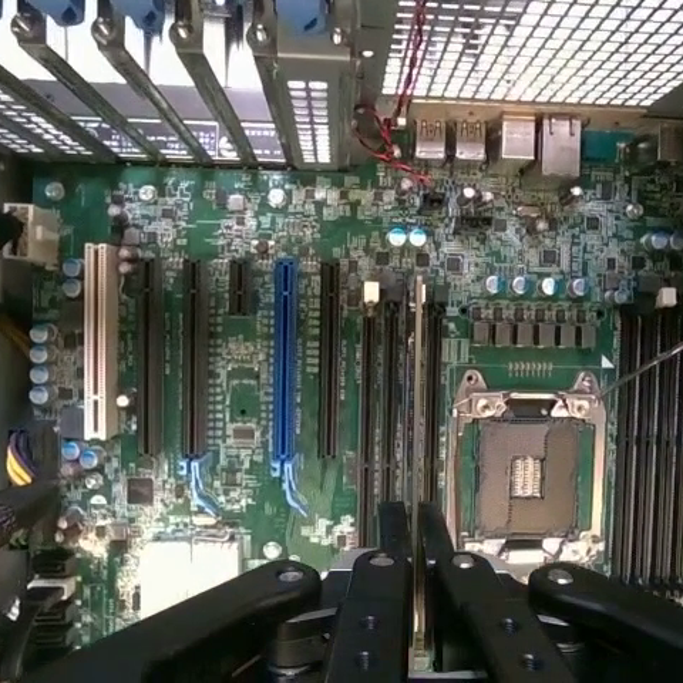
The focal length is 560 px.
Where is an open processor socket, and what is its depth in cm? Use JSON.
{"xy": [527, 464], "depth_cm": 26.8}
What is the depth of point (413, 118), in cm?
24.2
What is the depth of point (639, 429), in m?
0.27
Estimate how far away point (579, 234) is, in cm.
26.7
